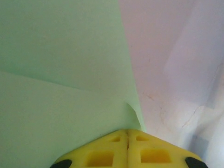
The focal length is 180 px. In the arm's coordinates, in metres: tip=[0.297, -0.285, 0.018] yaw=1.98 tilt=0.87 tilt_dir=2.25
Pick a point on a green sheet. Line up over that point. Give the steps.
Green sheet: at (45, 52)
Where the gripper would land: (123, 136)
Gap right in the picture ≈ -0.036 m
Gap up in the picture ≈ 0.048 m
Picture right, in the arm's axes = (cos(yaw), sin(yaw)) = (cos(1.98), sin(1.98)) = (-0.398, 0.917)
Picture up, in the arm's axes = (-sin(yaw), cos(yaw)) = (-0.917, -0.398)
Move = gap right × picture right + gap up × picture up = -0.036 × (-0.398, 0.917) + 0.048 × (-0.917, -0.398) = (-0.030, -0.052) m
New position = tip + move = (0.297, -0.285) + (-0.030, -0.052) = (0.267, -0.337) m
Distance to move = √((-0.030)² + (-0.052)²) = 0.060 m
Lined up before the move (within 0.02 m)? 0.060 ≥ 0.02, so no
